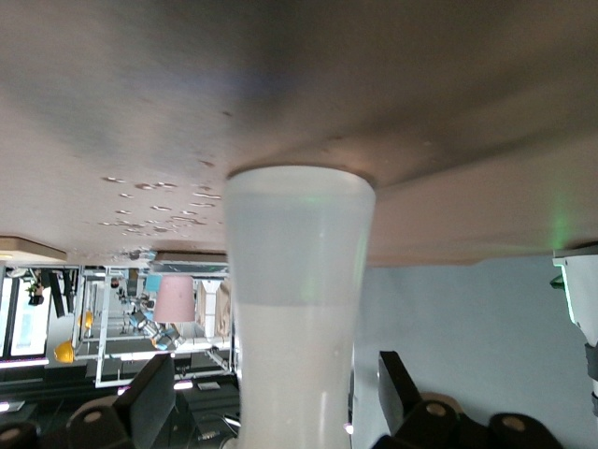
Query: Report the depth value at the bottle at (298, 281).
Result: The depth is 5.5 in.
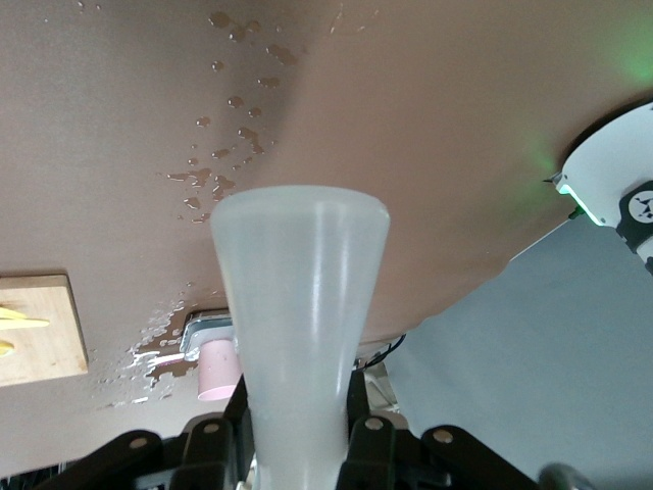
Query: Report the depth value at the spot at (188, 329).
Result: The depth is 24.9 in.
